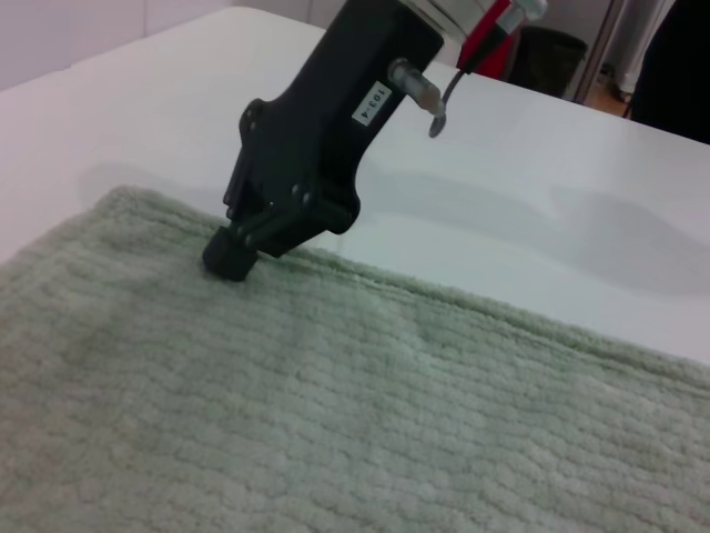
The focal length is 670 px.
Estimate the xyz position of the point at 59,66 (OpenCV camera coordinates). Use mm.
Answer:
(-207, -146, 490)

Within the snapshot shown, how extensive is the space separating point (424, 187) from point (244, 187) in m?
0.191

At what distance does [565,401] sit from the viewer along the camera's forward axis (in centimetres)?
29.0

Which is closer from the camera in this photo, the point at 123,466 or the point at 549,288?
the point at 123,466

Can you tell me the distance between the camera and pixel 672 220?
47.1 centimetres

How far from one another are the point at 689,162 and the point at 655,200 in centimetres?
10.7

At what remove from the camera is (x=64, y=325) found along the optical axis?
27.1 centimetres

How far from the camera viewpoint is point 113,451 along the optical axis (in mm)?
229

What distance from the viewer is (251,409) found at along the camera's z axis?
256 millimetres

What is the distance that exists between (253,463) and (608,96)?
2.962m

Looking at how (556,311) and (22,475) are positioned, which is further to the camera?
(556,311)

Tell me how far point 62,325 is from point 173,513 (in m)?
0.098

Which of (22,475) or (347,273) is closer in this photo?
(22,475)

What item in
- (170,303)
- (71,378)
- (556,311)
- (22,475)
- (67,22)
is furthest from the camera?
(67,22)

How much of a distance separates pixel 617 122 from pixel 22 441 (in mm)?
563

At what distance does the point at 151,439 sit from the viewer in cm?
23.6

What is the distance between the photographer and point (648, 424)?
28.8cm

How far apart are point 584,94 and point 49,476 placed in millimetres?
2718

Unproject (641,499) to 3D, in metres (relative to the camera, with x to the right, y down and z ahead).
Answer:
(0.110, 0.086, 0.255)

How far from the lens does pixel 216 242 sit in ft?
0.993

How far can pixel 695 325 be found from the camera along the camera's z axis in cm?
36.6

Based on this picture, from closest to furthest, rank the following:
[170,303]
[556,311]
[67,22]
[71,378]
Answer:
1. [71,378]
2. [170,303]
3. [556,311]
4. [67,22]

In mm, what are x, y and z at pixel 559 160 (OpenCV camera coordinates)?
(163, -84, 524)
